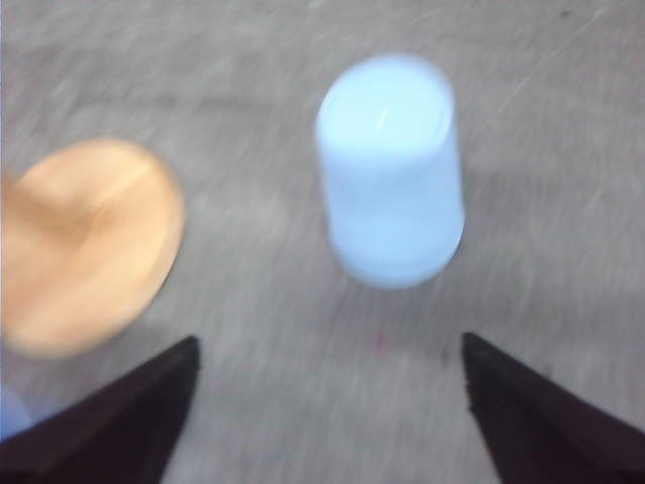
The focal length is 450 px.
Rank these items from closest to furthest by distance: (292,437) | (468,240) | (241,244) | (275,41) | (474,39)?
(292,437), (468,240), (241,244), (474,39), (275,41)

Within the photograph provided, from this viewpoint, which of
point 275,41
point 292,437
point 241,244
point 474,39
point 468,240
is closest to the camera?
point 292,437

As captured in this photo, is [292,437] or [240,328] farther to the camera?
[240,328]

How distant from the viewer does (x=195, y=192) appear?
324mm

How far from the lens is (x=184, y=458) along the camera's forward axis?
26.1 centimetres

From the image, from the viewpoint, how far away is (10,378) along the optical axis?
0.297 m

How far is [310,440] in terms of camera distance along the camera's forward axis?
253 mm

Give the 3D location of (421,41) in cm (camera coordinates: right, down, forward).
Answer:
(6.6, -14.6, 33.6)

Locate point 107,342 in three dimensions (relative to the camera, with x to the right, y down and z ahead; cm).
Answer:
(-14.4, 6.5, 29.5)

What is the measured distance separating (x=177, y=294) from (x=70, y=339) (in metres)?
0.069

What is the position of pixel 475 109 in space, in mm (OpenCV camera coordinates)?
(97, -89, 309)

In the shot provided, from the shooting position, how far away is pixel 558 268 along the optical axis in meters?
0.263

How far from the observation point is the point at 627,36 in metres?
0.309

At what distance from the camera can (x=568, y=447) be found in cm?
7.8

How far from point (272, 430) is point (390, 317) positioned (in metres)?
0.093

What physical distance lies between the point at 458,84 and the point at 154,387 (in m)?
0.291

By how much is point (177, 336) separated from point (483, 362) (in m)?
0.225

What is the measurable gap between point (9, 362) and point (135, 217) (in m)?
0.126

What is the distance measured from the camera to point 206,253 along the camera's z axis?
1.002 feet

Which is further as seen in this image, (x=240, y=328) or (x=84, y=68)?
(x=84, y=68)

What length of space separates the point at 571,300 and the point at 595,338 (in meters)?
0.022

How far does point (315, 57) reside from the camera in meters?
0.348

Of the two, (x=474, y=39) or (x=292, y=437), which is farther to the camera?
(x=474, y=39)
